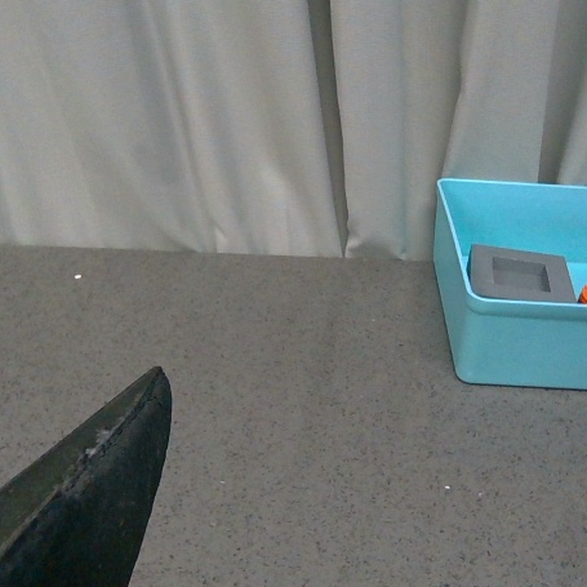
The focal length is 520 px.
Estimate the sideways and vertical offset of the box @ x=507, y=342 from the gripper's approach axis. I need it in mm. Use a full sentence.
The sideways and vertical offset from the gripper's axis to the box @ x=507, y=342 is 138 millimeters to the right and 190 millimeters down.
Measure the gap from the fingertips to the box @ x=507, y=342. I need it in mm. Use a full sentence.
The distance from the fingertips to the box @ x=507, y=342 is 358 millimeters.
